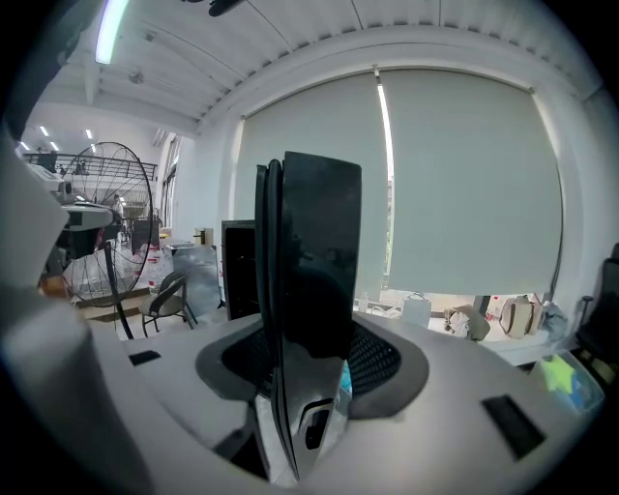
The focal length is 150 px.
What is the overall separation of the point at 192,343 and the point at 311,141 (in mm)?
1486

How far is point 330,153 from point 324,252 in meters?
1.287

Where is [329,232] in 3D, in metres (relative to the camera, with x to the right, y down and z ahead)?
(0.009, -0.005, 0.079)

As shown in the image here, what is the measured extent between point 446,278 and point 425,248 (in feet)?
0.883

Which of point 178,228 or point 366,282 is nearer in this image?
point 366,282

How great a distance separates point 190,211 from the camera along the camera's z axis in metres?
1.990

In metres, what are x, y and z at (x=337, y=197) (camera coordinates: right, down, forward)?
(0.014, -0.024, 0.078)

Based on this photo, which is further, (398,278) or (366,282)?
(366,282)

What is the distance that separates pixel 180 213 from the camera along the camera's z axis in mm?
2273

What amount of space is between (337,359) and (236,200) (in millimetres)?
1974

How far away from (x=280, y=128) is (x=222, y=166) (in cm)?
83.0

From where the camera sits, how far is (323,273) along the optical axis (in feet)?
0.271

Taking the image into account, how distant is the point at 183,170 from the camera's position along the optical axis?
222.7 cm

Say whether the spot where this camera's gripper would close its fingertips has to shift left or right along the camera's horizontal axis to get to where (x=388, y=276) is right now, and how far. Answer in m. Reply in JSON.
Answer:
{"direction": "right", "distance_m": 0.559}

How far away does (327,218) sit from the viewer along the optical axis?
78 millimetres

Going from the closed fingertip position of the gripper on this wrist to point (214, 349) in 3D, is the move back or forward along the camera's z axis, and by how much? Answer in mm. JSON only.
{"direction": "back", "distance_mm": 56}

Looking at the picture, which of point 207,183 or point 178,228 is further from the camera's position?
point 178,228

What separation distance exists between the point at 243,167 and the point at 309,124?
3.162 ft

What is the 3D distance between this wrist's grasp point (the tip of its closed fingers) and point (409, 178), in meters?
1.135

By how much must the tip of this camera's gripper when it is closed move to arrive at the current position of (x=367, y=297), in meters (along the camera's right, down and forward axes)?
(0.385, 0.331, 0.838)

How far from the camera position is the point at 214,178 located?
5.141 feet

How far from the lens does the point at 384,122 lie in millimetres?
886

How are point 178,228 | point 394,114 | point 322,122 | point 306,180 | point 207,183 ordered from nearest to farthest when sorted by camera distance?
point 306,180
point 394,114
point 322,122
point 207,183
point 178,228

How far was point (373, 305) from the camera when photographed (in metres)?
1.035

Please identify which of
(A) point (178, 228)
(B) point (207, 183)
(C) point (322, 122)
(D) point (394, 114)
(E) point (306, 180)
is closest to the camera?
(E) point (306, 180)

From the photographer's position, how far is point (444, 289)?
0.793 meters

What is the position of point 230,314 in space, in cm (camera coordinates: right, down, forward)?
(-40.2, 35.9, 62.4)
